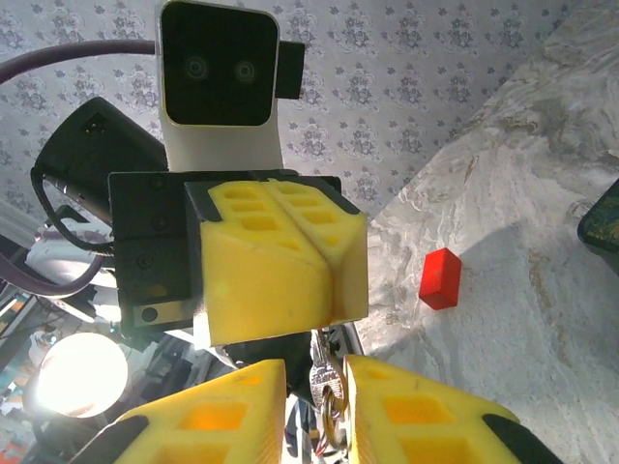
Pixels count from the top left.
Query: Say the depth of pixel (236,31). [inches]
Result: The camera is 5.3 inches from pixel (236,31).
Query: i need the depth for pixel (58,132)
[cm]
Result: Approximately 18.9 centimetres.
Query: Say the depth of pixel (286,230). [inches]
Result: Roughly 4.0 inches from the viewpoint.
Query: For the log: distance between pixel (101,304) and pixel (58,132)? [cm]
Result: They're about 30.5 centimetres apart.
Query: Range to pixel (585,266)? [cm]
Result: I'd estimate 31.3 centimetres.
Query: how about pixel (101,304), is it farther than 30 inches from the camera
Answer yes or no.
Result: No.
